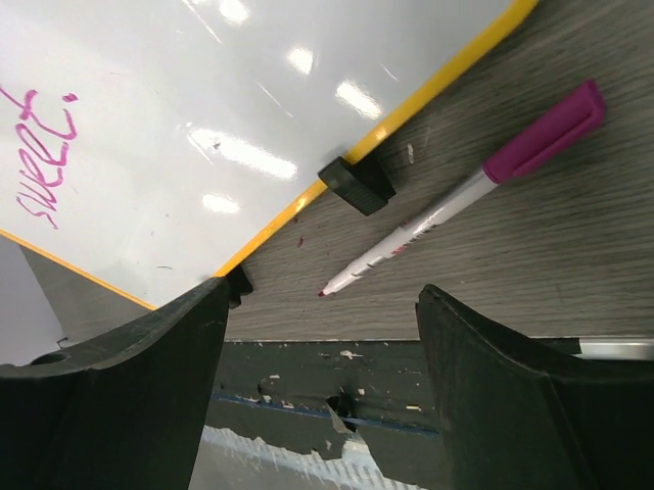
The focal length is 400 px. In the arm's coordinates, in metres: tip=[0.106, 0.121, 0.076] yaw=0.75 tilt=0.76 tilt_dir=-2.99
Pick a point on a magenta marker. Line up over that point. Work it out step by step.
Magenta marker: at (577, 114)
Going straight down, the gripper lands at: (400, 237)
Offset right in the picture ~ 0.059 m
Offset up in the picture ~ 0.064 m
Picture right, in the arm's axes = (cos(yaw), sin(yaw)) = (cos(0.75), sin(0.75)) = (0.732, 0.682)
Picture up, in the arm's axes = (-sin(yaw), cos(yaw)) = (-0.682, 0.732)
Move = offset right * picture right + offset up * picture up = 0.059 * (0.732, 0.682) + 0.064 * (-0.682, 0.732) = (0.000, 0.087) m
New position = tip + move = (0.106, 0.121) + (0.000, 0.087) = (0.106, 0.208) m
Length of the move = sqrt(0.000**2 + 0.087**2) = 0.087 m
Lined up before moving (within 0.02 m)? 0.087 >= 0.02, so no
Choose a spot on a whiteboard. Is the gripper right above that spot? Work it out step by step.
Whiteboard: at (167, 125)
Going straight down, the gripper lands at: (400, 237)
Offset right in the picture ~ -0.089 m
Offset up in the picture ~ 0.049 m
Picture right, in the arm's axes = (cos(yaw), sin(yaw)) = (cos(0.75), sin(0.75)) = (0.732, 0.682)
Picture up, in the arm's axes = (-sin(yaw), cos(yaw)) = (-0.682, 0.732)
Move = offset right * picture right + offset up * picture up = -0.089 * (0.732, 0.682) + 0.049 * (-0.682, 0.732) = (-0.099, -0.025) m
New position = tip + move = (0.106, 0.121) + (-0.099, -0.025) = (0.007, 0.096) m
Length of the move = sqrt((-0.099)**2 + (-0.025)**2) = 0.102 m
Lined up (within 0.02 m)? 0.102 >= 0.02, so no
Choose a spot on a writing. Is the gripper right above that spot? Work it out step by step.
Writing: at (44, 163)
Going straight down, the gripper lands at: (400, 237)
Offset right in the picture ~ -0.178 m
Offset up in the picture ~ 0.022 m
Picture right, in the arm's axes = (cos(yaw), sin(yaw)) = (cos(0.75), sin(0.75)) = (0.732, 0.682)
Picture up, in the arm's axes = (-sin(yaw), cos(yaw)) = (-0.682, 0.732)
Move = offset right * picture right + offset up * picture up = -0.178 * (0.732, 0.682) + 0.022 * (-0.682, 0.732) = (-0.145, -0.105) m
New position = tip + move = (0.106, 0.121) + (-0.145, -0.105) = (-0.039, 0.016) m
Length of the move = sqrt((-0.145)**2 + (-0.105)**2) = 0.179 m
Lined up (within 0.02 m)? 0.179 >= 0.02, so no
